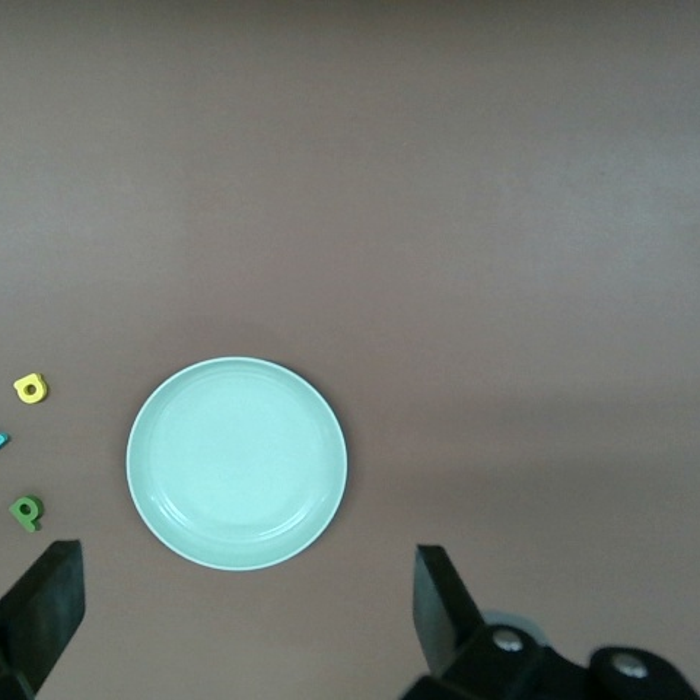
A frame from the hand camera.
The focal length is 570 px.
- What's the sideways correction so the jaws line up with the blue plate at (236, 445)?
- Maybe 3.6 cm left.
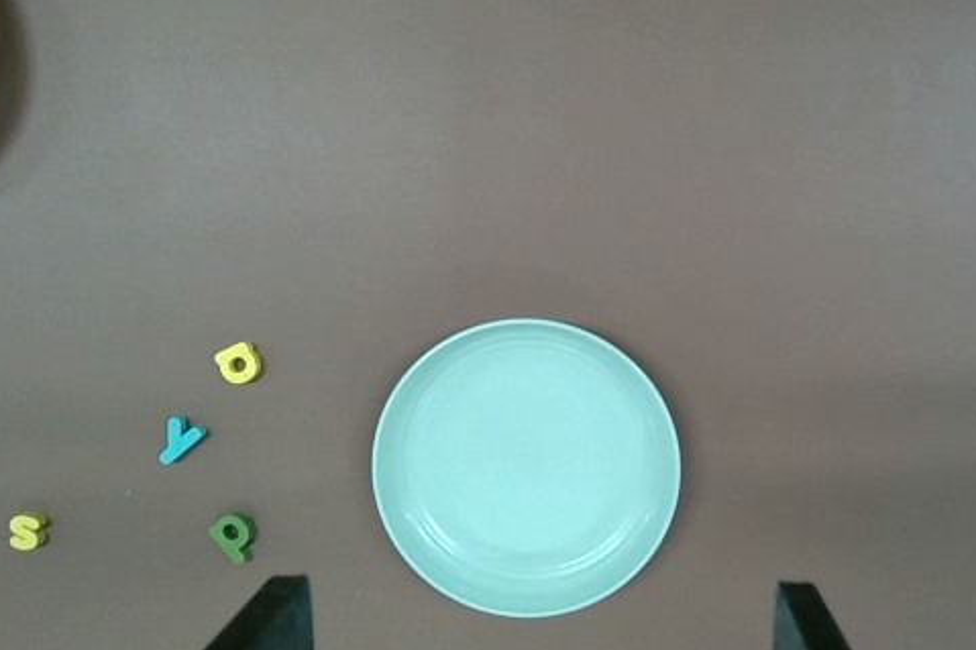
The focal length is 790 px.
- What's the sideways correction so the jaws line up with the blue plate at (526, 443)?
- Maybe 3.6 cm left.
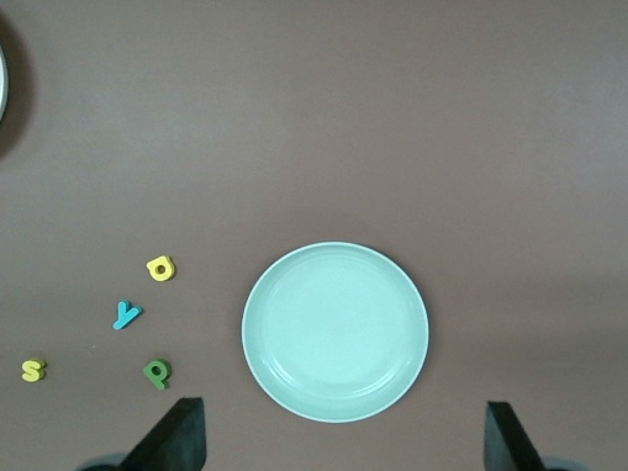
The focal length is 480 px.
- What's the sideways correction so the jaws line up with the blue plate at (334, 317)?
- Maybe 3.6 cm left.
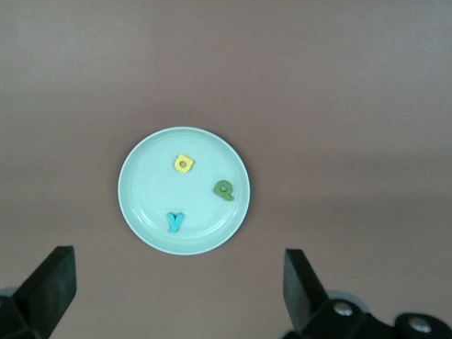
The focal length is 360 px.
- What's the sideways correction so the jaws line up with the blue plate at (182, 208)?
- Maybe 2.3 cm left.
